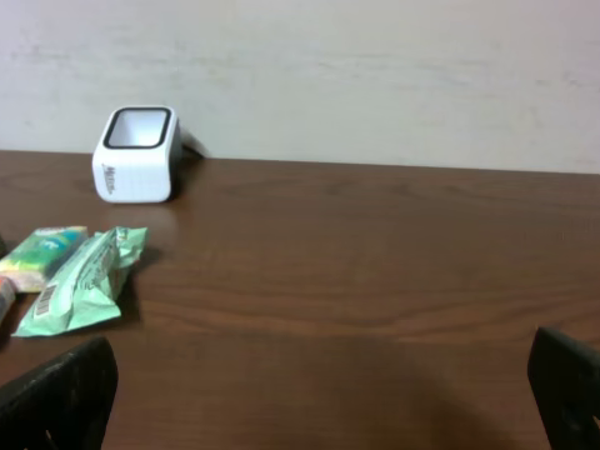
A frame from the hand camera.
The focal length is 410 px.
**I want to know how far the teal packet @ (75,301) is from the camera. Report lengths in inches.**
11.7

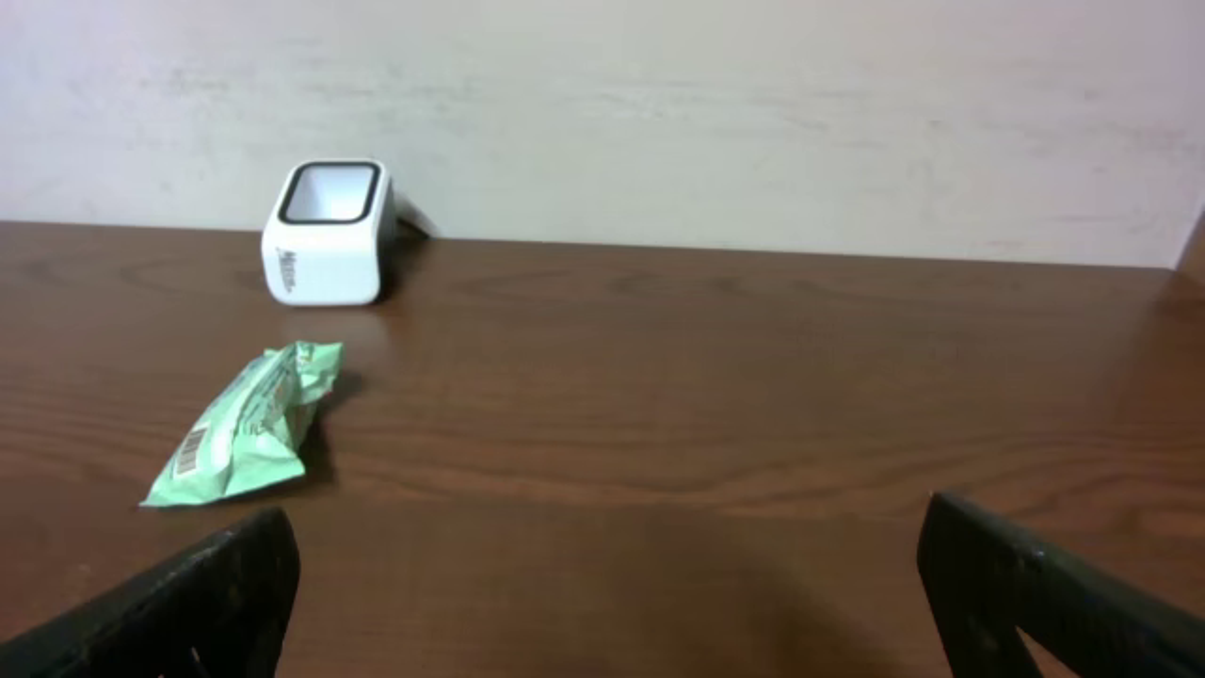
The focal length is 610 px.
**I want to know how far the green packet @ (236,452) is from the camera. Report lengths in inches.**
11.7

